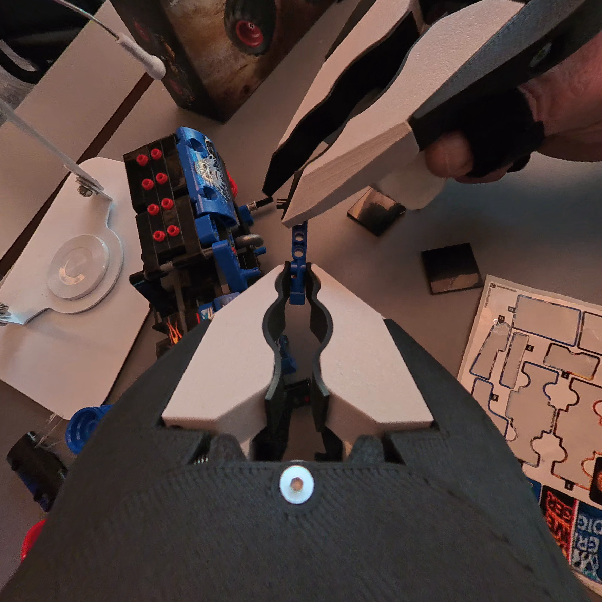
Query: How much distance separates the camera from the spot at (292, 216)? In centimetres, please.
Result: 12.6 centimetres
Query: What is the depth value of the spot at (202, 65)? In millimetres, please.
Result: 216 millimetres
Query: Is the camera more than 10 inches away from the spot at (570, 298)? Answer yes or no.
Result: no
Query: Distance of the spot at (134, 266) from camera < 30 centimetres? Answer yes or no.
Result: yes
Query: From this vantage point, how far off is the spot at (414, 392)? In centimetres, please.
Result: 7.1 centimetres
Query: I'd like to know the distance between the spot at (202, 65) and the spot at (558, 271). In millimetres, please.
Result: 302 millimetres
